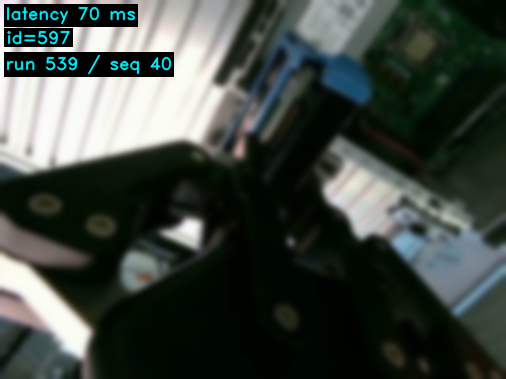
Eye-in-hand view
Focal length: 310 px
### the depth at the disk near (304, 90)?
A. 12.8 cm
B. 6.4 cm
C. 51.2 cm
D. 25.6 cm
A. 12.8 cm

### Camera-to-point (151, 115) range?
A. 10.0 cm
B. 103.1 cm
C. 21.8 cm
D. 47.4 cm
D. 47.4 cm

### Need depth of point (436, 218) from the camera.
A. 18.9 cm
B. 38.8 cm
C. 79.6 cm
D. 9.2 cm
B. 38.8 cm

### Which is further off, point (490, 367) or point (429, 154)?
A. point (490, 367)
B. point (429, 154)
B. point (429, 154)

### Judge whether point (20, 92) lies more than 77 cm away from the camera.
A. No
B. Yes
A. No

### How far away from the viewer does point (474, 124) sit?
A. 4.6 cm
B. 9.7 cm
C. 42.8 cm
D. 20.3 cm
C. 42.8 cm

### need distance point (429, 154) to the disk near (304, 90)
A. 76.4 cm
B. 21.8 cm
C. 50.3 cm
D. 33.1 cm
D. 33.1 cm

